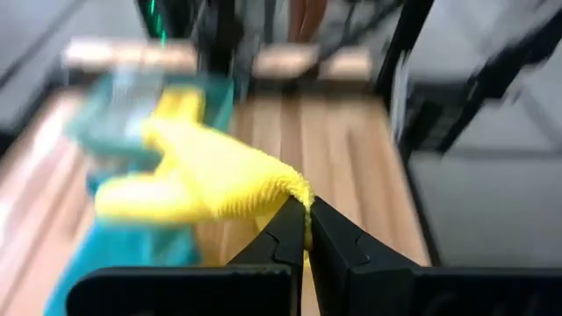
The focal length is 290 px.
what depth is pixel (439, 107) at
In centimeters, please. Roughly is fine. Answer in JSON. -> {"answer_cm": 64}
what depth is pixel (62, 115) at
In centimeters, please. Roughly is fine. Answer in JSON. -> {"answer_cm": 57}
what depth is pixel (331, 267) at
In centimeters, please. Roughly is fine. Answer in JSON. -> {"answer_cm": 7}
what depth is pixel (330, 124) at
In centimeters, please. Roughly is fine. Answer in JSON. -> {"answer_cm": 58}
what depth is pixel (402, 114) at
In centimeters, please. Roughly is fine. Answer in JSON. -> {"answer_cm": 57}
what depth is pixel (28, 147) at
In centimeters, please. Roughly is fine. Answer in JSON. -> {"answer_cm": 51}
